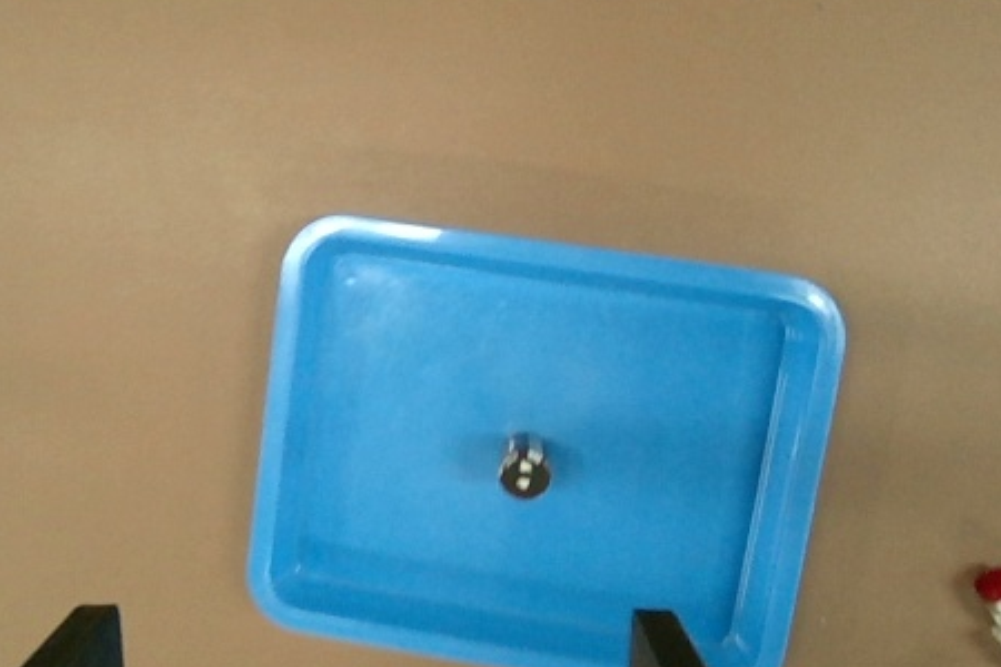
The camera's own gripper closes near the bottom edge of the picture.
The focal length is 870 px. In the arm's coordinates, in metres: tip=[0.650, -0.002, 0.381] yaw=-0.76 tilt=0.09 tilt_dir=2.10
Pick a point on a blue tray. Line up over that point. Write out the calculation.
Blue tray: at (672, 383)
Spot straight below the gripper: (469, 391)
Gap right in the image: about 0.127 m
Gap up in the image: about 0.004 m
Image right, in the arm's axes = (cos(yaw), sin(yaw)) = (cos(-0.76), sin(-0.76)) = (0.725, -0.689)
Image up, in the arm's axes = (-sin(yaw), cos(yaw)) = (0.689, 0.725)
Move = gap right * image right + gap up * image up = 0.127 * (0.725, -0.689) + 0.004 * (0.689, 0.725) = (0.095, -0.085) m
Target = tip + move = (0.650, -0.002) + (0.095, -0.085) = (0.745, -0.087) m
Length of the move = sqrt(0.095^2 + (-0.085)^2) = 0.127 m
Lined up before moving (within 0.02 m)? 0.127 >= 0.02, so no
